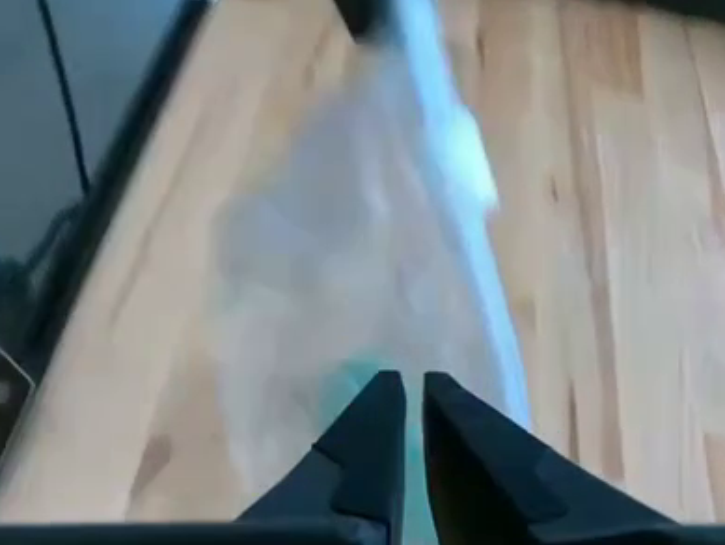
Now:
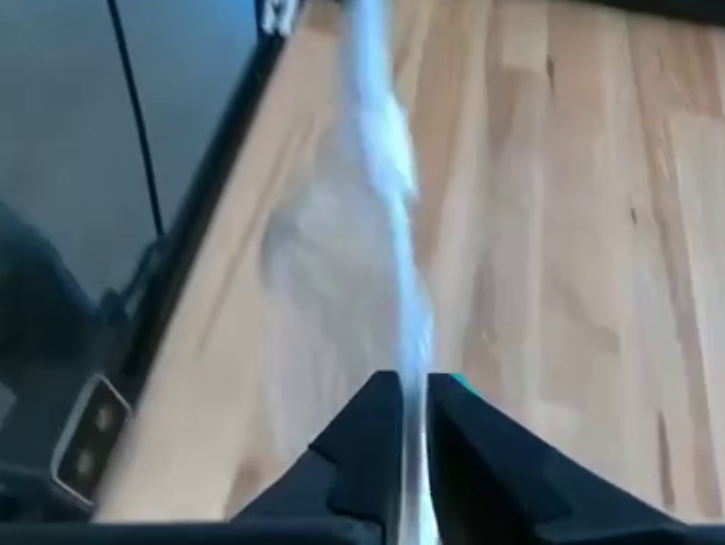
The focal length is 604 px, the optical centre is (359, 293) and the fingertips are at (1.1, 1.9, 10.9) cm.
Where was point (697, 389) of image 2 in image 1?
[607, 359]
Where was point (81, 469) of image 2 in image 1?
out of view
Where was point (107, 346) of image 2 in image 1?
[6, 317]
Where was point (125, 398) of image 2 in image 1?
[27, 371]
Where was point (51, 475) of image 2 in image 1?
out of view
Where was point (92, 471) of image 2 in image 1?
out of view
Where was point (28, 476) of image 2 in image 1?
out of view
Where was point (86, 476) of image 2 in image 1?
out of view
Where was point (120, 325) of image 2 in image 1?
[18, 295]
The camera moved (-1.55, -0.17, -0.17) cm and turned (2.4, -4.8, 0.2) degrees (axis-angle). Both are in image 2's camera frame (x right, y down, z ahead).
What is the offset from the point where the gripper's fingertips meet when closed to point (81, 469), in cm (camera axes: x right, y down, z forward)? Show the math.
Same point in image 1: out of view, so can't triangulate
Depth by eye ≈ 23.2 cm
Right of the camera = (x - centre x) * depth / focal length = (81 - 359) * 23.2 / 604 = -10.7 cm
Down from the camera = (y - centre y) * depth / focal length = (469 - 293) * 23.2 / 604 = 6.8 cm
Offset = (right, down, depth) - fingertips = (-10.7, 6.8, 23.2) - (1.1, 1.9, 10.9) = (-11.8, 4.9, 12.3) cm
Between the fingers? no
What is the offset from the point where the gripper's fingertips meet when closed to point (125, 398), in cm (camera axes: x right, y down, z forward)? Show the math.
Same point in image 1: (27, 371)
Lens distortion: small
Corrected for the turn = (27, 371) rotated by (-2.4, 4.8, -0.2) degrees = (89, 394)
Shift in x = 89 - 125 = -36 px
Pixels from centre = 89 - 359 = -270 px
Depth = (focal length * move right - pixels from centre * move ahead) / shift = (604 * (-1.55) - (-270) * (-0.17)) / (-36) = (-936.2 - 45.9) / (-36) = -982.1 / (-36) = 27.3 cm
Right of the camera = (x - centre x) * depth / focal length = (125 - 359) * 27.3 / 604 = -10.6 cm
Down from the camera = (y - centre y) * depth / focal length = (398 - 293) * 27.3 / 604 = 4.7 cm
Offset = (right, down, depth) - fingertips = (-10.6, 4.7, 27.3) - (1.1, 1.9, 10.9) = (-11.7, 2.8, 16.4) cm
Between the fingers? no
